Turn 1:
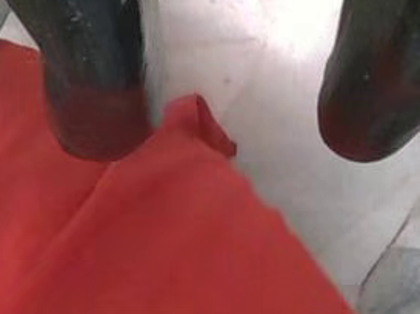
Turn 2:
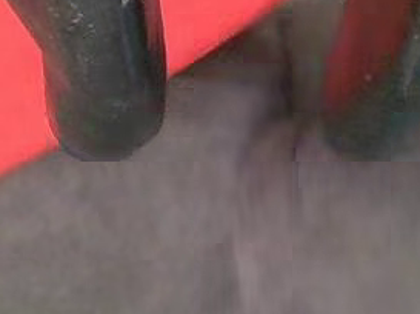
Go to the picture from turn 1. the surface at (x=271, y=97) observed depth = 73 centimeters
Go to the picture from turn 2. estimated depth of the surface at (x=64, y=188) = 40 centimeters
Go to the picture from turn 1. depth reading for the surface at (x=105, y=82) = 7 centimeters
